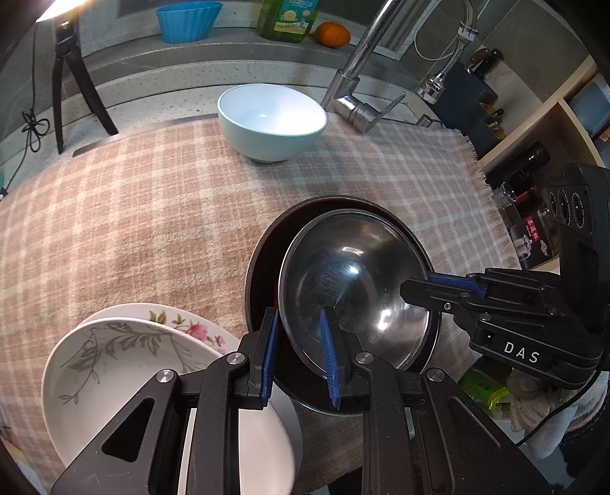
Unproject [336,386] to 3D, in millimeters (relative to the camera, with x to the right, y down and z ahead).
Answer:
(12, 46, 71)

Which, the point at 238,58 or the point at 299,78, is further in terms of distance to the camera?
the point at 299,78

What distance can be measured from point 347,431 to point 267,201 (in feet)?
0.768

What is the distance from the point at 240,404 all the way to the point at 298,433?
103mm

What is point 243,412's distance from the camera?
0.431 ft

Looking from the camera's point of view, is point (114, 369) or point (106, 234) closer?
point (114, 369)

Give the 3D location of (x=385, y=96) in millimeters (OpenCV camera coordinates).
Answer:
(216, -397, 473)

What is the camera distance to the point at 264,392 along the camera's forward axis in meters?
0.069

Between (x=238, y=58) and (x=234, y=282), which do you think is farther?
(x=238, y=58)

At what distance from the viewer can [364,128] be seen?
11.64 inches

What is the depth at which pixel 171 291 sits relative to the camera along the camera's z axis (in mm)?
167

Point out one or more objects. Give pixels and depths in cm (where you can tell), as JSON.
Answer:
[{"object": "blue cup", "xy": [187, 19]}, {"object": "lamp tripod", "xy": [79, 76]}, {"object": "cloth", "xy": [152, 228], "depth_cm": 17.6}, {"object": "pale blue bowl", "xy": [273, 118], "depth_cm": 23.3}, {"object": "steel bowl", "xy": [351, 289], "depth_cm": 16.7}, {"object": "chrome faucet", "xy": [354, 102], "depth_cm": 28.4}]

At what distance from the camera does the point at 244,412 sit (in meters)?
0.130

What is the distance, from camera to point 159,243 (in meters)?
0.174

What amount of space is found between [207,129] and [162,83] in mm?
180

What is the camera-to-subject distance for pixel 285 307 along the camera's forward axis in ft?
0.391

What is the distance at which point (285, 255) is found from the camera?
0.130 metres

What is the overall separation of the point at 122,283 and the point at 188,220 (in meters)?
0.082
